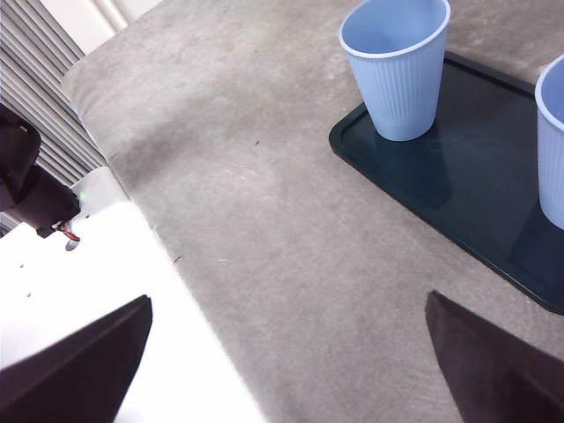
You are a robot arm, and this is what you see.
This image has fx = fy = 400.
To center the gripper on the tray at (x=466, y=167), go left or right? right
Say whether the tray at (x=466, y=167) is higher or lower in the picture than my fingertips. higher
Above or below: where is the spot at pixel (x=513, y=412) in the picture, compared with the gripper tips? below
